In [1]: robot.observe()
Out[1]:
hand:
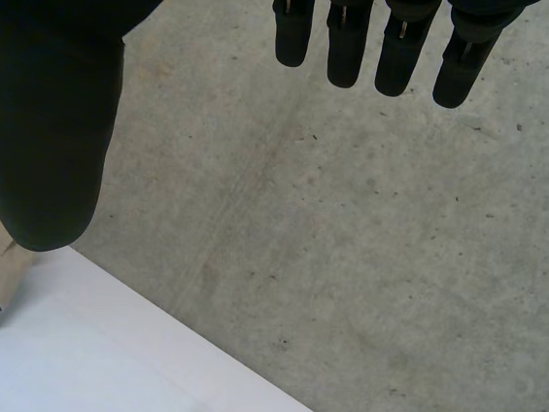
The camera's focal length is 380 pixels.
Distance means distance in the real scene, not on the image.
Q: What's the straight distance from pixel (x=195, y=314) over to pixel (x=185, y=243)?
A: 13.6 centimetres
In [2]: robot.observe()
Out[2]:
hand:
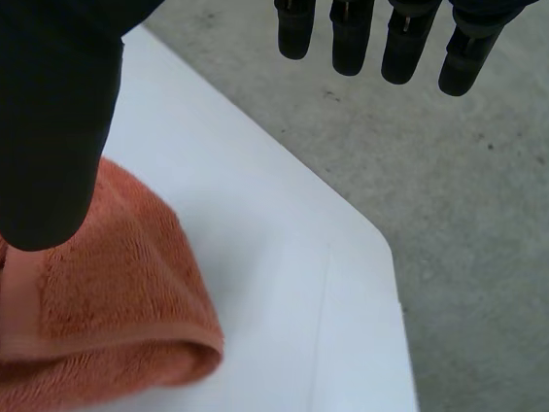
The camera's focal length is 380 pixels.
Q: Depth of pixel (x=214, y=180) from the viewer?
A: 39.6 centimetres
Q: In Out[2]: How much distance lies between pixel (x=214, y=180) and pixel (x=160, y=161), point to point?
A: 6.1 centimetres
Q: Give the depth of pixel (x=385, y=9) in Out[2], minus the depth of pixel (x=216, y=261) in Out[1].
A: -21.4 centimetres
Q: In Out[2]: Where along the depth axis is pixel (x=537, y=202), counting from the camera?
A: 57.9 centimetres
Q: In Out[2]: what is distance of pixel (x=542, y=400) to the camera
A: 74.3 centimetres
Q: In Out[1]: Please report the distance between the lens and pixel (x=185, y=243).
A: 73.8 centimetres
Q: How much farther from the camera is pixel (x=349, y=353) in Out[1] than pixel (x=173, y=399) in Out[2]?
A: 45.5 centimetres
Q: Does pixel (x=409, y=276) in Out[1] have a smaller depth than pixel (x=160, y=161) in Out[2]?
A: no
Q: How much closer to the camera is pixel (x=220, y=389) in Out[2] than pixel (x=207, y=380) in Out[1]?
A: 35.4 centimetres
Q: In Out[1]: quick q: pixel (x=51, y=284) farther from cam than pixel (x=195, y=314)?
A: no
